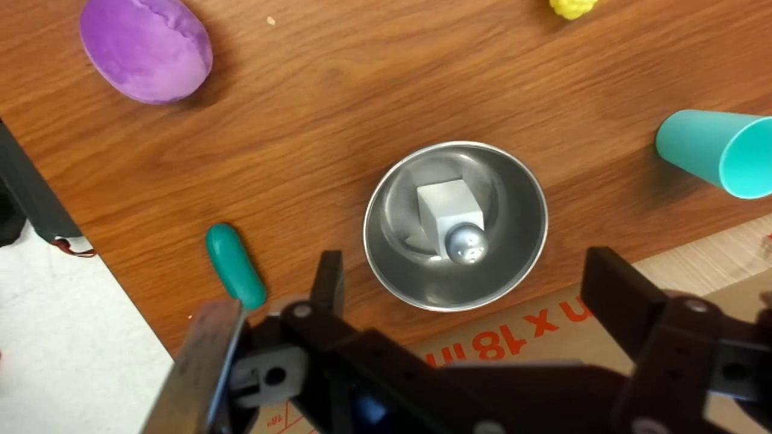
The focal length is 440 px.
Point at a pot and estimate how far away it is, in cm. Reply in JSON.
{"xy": [515, 241], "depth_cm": 32.1}
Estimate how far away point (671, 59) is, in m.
0.305
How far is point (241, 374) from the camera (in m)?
0.108
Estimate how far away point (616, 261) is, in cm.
14.5
